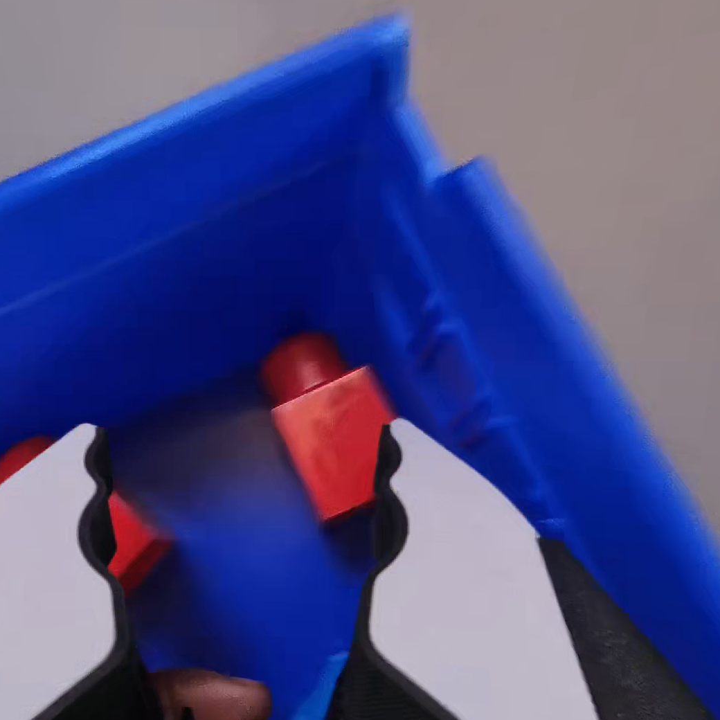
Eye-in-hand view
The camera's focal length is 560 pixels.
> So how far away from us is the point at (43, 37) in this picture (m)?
It's roughly 0.247 m from the lens.
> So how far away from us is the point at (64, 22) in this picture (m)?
It's roughly 0.251 m from the lens.
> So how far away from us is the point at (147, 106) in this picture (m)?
It's roughly 0.239 m from the lens.
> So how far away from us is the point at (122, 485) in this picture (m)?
It's roughly 0.179 m from the lens.
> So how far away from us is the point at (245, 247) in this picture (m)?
It's roughly 0.151 m from the lens.
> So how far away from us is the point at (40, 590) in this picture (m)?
It's roughly 0.068 m from the lens.
